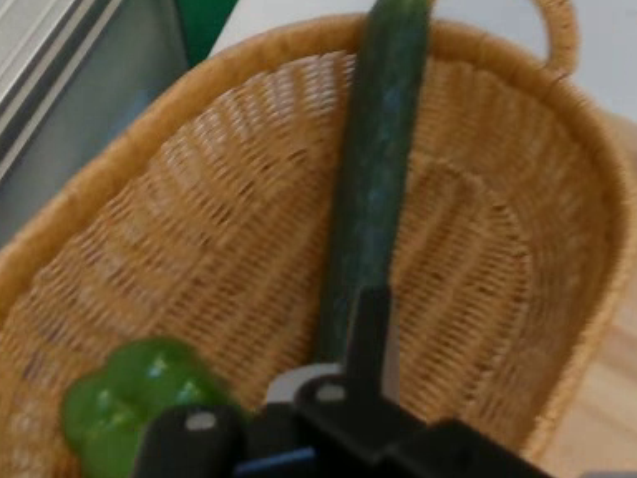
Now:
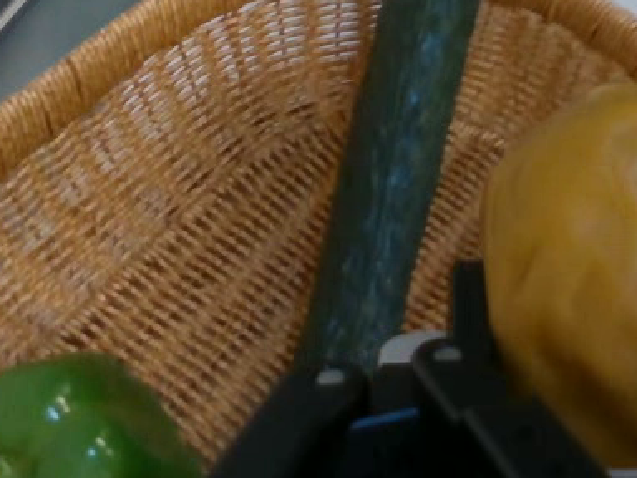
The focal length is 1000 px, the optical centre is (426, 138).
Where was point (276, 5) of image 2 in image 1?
[272, 77]
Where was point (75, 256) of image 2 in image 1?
[138, 280]
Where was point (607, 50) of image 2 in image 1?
[524, 87]
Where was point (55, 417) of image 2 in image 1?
[156, 374]
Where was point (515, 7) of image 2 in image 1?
[453, 61]
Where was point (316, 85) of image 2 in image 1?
[305, 135]
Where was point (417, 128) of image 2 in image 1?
[386, 158]
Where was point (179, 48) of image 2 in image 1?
[203, 117]
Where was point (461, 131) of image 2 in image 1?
[421, 159]
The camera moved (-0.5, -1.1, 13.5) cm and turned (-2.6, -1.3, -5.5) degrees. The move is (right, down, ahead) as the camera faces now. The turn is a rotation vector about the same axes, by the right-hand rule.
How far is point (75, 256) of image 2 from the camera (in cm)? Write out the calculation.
In image 1: (138, 280)
Lens distortion: small
Without the rotation = (138, 280) rotated by (2.6, 1.3, 5.5) degrees = (154, 206)
Disparity in x = 154 - 75 = 79 px
Pixels from centre = 154 - 426 = -272 px
Depth = (focal length * move right - pixels from centre * move ahead) / disparity = (1000 * (-0.5) - (-272) * 13.5) / 79 = (-500 - (-3672)) / 79 = 3172 / 79 = 40.2 cm
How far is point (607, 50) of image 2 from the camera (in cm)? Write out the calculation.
In image 1: (524, 87)
Lens distortion: small
Without the rotation = (524, 87) rotated by (2.6, 1.3, 5.5) degrees = (554, 52)
Disparity in x = 554 - 607 = -53 px
Pixels from centre = 554 - 426 = 128 px
Depth = (focal length * move right - pixels from centre * move ahead) / disparity = (1000 * (-0.5) - 128 * 13.5) / (-53) = (-500 - 1728) / (-53) = -2228 / (-53) = 42.0 cm
